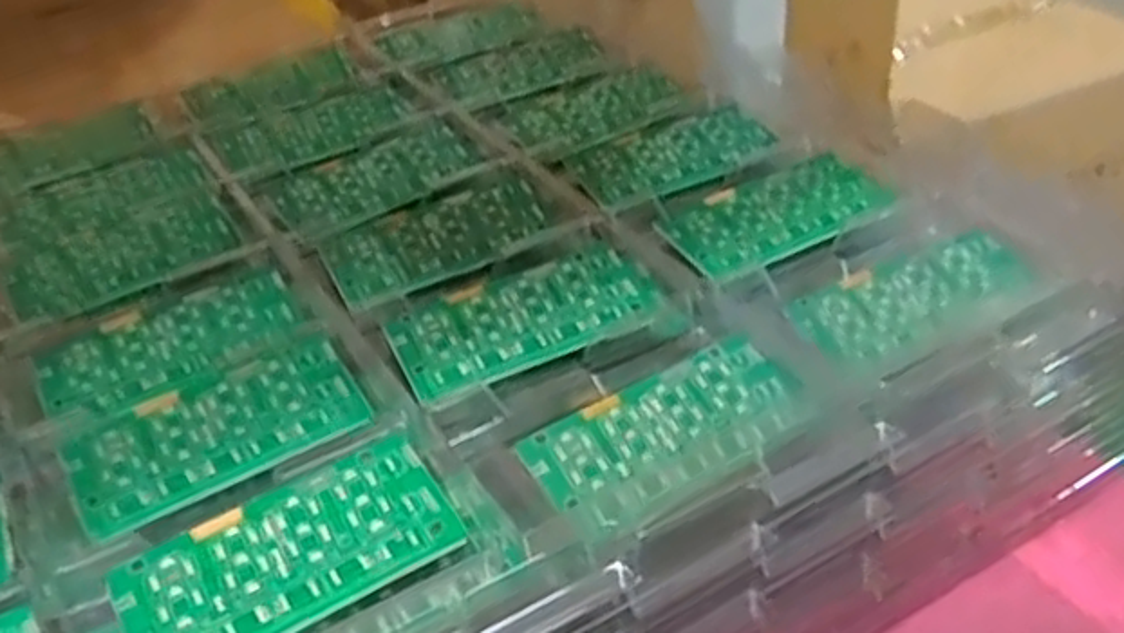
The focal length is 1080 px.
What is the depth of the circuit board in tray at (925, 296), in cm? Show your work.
Edges: (817, 346), (1022, 257)
True size ≈ 8.5 cm
Size in pixels = √((1022 − 817)² + (346 − 257)²) = 223 px
Distance = focal length × true size / size in pixels = 1080 × 8.5 / 223 = 41.2 cm
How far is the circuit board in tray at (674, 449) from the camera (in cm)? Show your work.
Edges: (550, 498), (792, 379)
True size ≈ 9.1 cm
Size in pixels = √((792 − 550)² + (498 − 379)²) = 270 px
Distance = focal length × true size / size in pixels = 1080 × 9.1 / 270 = 36.4 cm
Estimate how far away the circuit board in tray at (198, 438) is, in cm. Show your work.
Edges: (73, 497), (349, 376)
True size ≈ 10.1 cm
Size in pixels = √((349 − 73)² + (497 − 376)²) = 301 px
Distance = focal length × true size / size in pixels = 1080 × 10.1 / 301 = 36.2 cm
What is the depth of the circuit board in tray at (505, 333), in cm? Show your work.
Edges: (399, 365), (650, 275)
True size ≈ 9.9 cm
Size in pixels = √((650 − 399)² + (365 − 275)²) = 267 px
Distance = focal length × true size / size in pixels = 1080 × 9.9 / 267 = 40.0 cm
